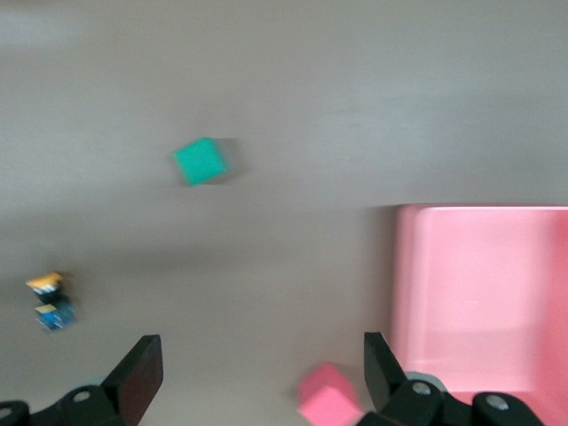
Is the green cube right of the gripper or left of it? Tell me briefly.

I'm going with left.

Hand frame: the green cube's up/down offset from the tool axis (mm)? Tell me briefly.

Should be 96 mm up.

Suppose you drive the end effector forward by 700 mm. Would you still come up short of the green cube? True or false?

false

